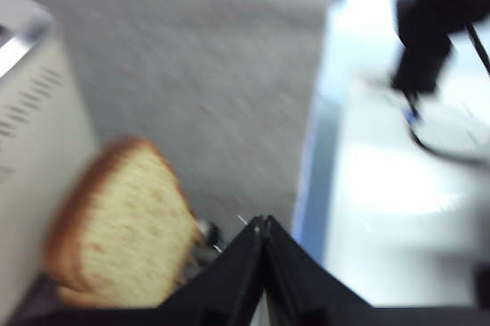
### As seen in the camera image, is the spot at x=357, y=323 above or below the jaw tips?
below

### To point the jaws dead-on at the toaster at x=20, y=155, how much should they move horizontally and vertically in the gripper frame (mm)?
158 millimetres left and 27 millimetres down

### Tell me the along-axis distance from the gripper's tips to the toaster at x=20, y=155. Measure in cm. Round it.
~13 centimetres

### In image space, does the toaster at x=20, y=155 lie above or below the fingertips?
above

